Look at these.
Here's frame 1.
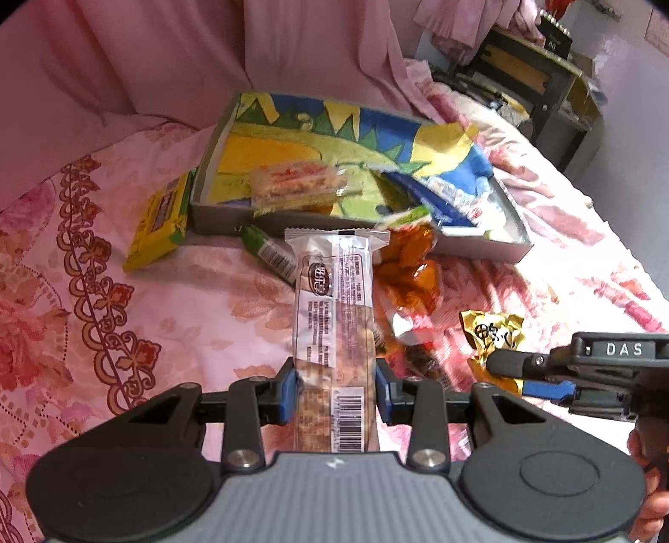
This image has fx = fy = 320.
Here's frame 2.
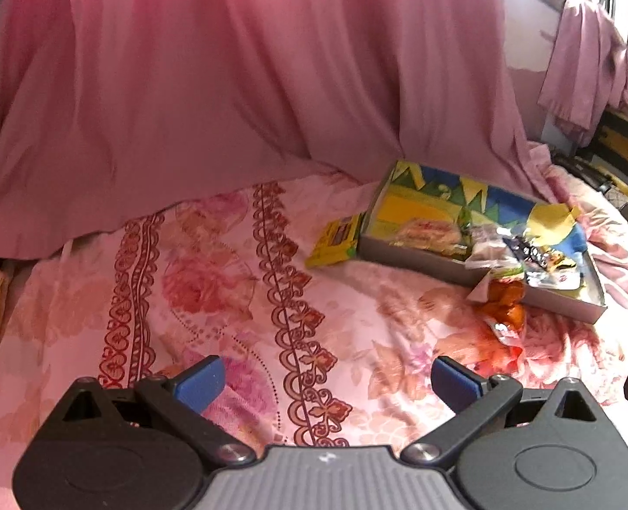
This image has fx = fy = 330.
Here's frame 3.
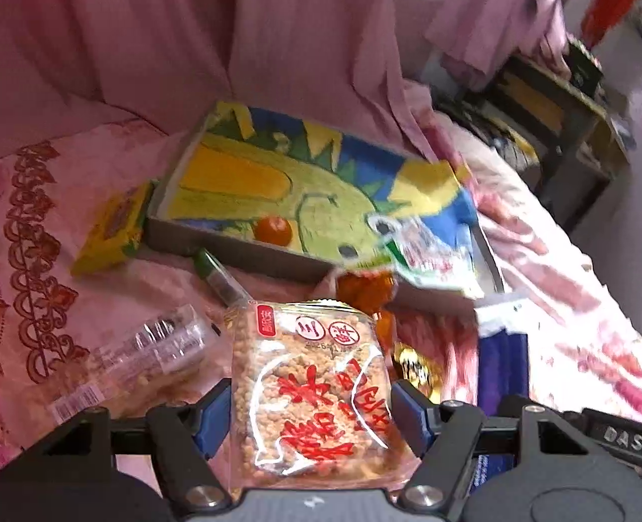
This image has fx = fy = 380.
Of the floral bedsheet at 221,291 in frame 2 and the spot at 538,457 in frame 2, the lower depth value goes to the spot at 538,457 in frame 2.
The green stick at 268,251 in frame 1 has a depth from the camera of 23.1 cm.
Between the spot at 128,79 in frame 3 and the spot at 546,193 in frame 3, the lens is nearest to the spot at 128,79 in frame 3.
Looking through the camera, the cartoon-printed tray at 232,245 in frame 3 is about 27.7 cm away.
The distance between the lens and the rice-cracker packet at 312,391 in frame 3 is 12.9 cm.
